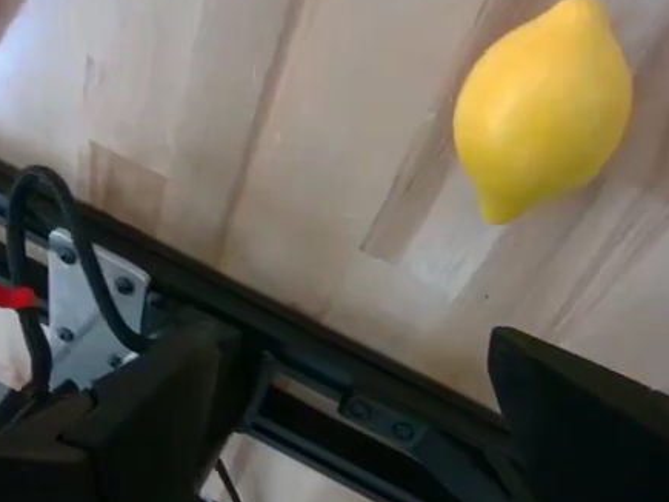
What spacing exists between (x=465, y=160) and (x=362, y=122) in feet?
0.158

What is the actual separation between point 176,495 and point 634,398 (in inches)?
2.89

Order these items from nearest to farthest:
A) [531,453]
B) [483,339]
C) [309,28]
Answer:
[531,453] → [309,28] → [483,339]

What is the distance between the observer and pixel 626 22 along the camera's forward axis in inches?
6.38

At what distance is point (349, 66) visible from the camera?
185 millimetres

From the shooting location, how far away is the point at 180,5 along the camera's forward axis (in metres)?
0.187

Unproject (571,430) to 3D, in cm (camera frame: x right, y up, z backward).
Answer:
(3.7, -2.8, -7.9)

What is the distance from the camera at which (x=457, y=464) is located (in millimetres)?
231

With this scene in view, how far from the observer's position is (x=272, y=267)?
0.234 meters

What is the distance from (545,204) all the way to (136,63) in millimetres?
172

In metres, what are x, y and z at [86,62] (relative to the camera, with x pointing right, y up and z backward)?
(-0.105, 0.080, -0.206)

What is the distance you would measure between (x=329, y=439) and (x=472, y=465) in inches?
2.87

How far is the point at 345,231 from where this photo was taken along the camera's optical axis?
0.712 feet

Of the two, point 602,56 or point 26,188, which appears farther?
point 26,188

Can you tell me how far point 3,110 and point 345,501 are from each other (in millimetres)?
278

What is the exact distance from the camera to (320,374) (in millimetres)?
231

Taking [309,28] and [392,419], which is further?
[392,419]

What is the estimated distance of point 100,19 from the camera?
19.6cm

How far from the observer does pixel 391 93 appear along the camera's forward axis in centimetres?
18.7

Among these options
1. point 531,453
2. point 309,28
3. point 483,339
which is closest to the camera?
point 531,453

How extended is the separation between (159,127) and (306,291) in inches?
3.90

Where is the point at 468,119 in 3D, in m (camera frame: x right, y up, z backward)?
(0.041, 0.040, -0.155)

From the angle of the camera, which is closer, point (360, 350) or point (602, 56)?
point (602, 56)
